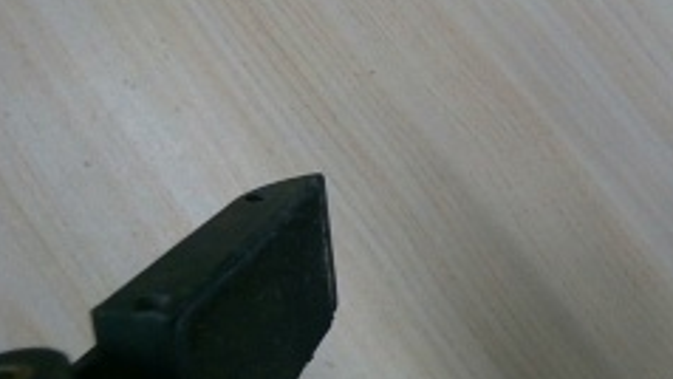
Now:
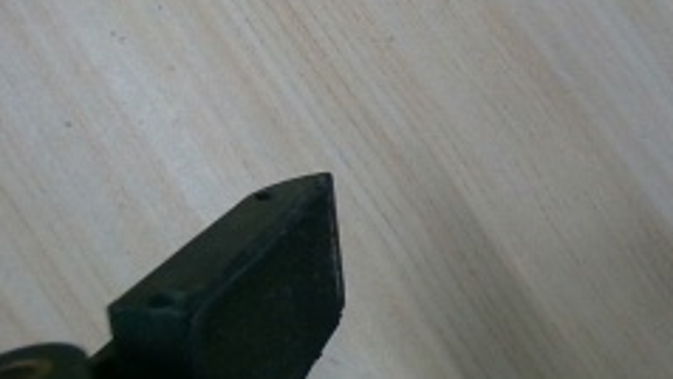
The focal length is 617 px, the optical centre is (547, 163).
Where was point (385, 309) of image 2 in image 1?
[375, 315]
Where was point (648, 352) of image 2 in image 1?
[618, 341]
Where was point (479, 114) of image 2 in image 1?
[453, 135]
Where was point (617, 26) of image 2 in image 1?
[574, 50]
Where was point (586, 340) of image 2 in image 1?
[560, 334]
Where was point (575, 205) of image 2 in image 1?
[543, 211]
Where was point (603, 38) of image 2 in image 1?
[562, 60]
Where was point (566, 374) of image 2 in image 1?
[543, 366]
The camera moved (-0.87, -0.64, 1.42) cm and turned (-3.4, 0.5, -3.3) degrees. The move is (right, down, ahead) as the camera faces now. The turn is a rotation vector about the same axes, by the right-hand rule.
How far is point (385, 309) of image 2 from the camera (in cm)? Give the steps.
In image 1: (375, 315)
Lens distortion: small
Without the rotation = (375, 315) rotated by (3.4, -0.5, 3.3) degrees = (364, 267)
Disparity in y = 267 - 309 = -42 px
Pixels from centre = 267 - 163 = 104 px
Depth = (focal length * move down - pixels from centre * move ahead) / disparity = (617 * (-0.64) - 104 * 1.42) / (-42) = (-394.88 - 147.68) / (-42) = -542.56 / (-42) = 12.9 cm
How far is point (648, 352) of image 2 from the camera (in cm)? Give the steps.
In image 1: (618, 341)
Lens distortion: small
Without the rotation = (618, 341) rotated by (3.4, -0.5, 3.3) degrees = (602, 305)
Disparity in y = 305 - 352 = -47 px
Pixels from centre = 305 - 163 = 142 px
Depth = (focal length * move down - pixels from centre * move ahead) / disparity = (617 * (-0.64) - 142 * 1.42) / (-47) = (-394.88 - 201.64) / (-47) = -596.52 / (-47) = 12.7 cm
